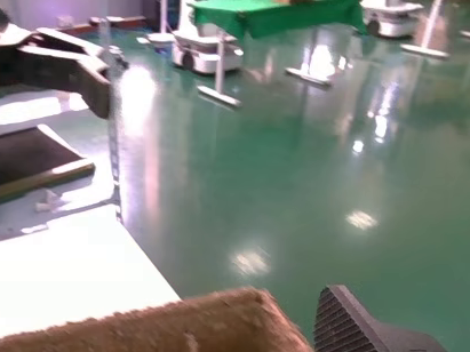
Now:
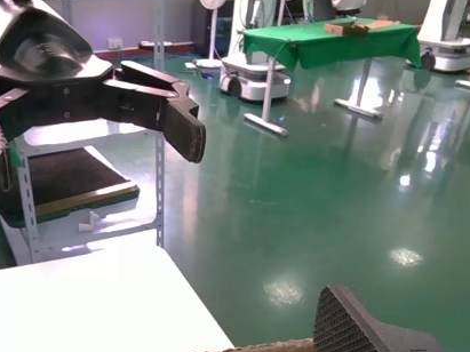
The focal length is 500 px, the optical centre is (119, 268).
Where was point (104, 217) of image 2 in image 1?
[61, 196]
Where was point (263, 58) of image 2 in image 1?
[214, 30]
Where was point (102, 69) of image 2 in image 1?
[20, 37]
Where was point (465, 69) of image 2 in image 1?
[409, 33]
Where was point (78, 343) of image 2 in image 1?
[37, 317]
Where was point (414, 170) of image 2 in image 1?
[366, 135]
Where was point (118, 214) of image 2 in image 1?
[75, 191]
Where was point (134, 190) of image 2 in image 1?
[90, 167]
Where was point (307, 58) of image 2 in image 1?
[256, 29]
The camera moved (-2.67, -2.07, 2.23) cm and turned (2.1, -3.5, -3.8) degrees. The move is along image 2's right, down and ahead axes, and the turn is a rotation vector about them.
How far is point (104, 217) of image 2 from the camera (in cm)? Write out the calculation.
In image 1: (61, 196)
Lens distortion: small
Without the rotation = (61, 196) rotated by (-2.1, 3.5, 3.8) degrees = (96, 212)
Parallax in x = 96 - 104 = -8 px, too small to triangulate
Estimated depth: about 194.4 cm
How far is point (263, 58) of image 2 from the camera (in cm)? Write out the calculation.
In image 1: (214, 30)
Lens distortion: small
Without the rotation = (214, 30) rotated by (-2.1, 3.5, 3.8) degrees = (259, 57)
Parallax in x = 259 - 263 = -4 px, too small to triangulate
Estimated depth: about 468.8 cm
